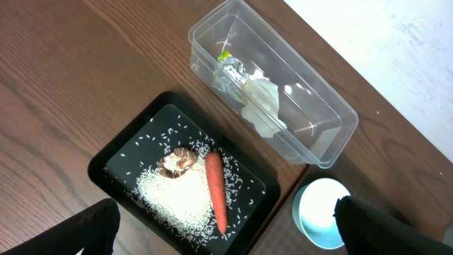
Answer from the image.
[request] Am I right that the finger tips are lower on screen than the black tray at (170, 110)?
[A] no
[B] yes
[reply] [B]
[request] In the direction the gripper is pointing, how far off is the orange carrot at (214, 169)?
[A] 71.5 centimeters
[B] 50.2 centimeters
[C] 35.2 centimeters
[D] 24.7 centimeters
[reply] [D]
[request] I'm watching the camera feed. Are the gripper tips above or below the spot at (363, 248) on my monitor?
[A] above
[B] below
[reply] [A]
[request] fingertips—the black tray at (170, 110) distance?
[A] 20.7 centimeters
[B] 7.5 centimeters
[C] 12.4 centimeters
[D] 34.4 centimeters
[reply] [D]
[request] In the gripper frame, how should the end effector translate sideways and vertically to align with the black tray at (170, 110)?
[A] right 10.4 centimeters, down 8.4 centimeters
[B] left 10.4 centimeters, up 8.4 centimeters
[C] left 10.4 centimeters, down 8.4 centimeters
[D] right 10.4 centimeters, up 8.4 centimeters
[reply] [C]
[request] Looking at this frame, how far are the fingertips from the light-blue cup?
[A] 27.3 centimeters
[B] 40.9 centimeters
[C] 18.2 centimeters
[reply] [B]
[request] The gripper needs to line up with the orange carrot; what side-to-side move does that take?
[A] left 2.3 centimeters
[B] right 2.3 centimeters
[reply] [A]
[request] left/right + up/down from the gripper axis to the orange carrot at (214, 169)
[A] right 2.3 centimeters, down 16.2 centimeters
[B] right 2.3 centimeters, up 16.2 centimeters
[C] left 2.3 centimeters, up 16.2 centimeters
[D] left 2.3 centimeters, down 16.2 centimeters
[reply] [D]
